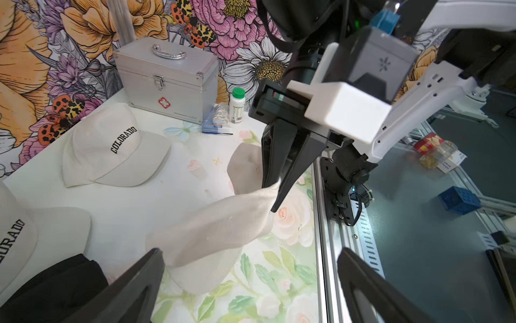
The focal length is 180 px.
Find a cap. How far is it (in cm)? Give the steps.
Position in the image: (113, 154)
Opposite edges: (115, 103), (116, 185)
Span in the image = sqrt((116 - 115)**2 + (185 - 103)**2) = 82 px
Physical span ~ 20.1 cm
Distance = focal length * physical span / span in the image = 180 * 20.1 / 82 = 44.1 cm
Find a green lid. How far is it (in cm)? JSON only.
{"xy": [239, 93], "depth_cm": 56.7}
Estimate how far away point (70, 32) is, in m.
0.475
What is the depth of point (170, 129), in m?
0.573
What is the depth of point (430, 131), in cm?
83.0
